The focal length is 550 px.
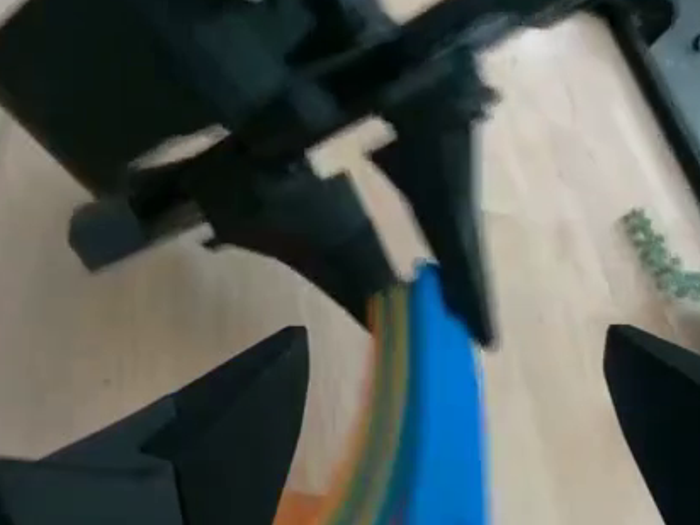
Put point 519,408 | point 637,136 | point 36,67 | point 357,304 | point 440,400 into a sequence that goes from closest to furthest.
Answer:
point 36,67 < point 440,400 < point 357,304 < point 519,408 < point 637,136

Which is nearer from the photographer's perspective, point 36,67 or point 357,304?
point 36,67

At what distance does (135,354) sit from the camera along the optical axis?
20.0cm

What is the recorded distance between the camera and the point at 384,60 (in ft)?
0.438

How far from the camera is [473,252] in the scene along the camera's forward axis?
0.155 m

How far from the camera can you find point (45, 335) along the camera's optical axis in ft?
0.628

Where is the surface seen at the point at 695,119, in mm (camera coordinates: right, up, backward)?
(1725, 713, -2560)

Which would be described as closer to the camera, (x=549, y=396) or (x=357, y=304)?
(x=357, y=304)

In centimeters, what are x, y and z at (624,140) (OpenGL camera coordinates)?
(22.9, 10.2, -43.4)

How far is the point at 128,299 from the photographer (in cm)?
20.8

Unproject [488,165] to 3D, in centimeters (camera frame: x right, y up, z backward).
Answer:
(8.8, 6.1, -34.0)

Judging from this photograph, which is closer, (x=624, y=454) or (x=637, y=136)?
(x=624, y=454)

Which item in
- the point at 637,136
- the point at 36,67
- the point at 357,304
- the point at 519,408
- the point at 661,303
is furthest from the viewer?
the point at 637,136

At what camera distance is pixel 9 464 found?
0.039 m

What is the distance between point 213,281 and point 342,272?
0.077m

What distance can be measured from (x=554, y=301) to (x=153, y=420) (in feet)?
0.892

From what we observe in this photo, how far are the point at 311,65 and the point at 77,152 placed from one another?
0.055 meters

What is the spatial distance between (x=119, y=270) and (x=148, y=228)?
1.79 inches

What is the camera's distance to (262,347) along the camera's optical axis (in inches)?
3.74

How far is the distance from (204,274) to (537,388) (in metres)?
0.166

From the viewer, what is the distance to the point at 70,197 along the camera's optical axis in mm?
219

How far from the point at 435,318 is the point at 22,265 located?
0.146m

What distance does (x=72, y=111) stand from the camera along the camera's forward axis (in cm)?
11.4
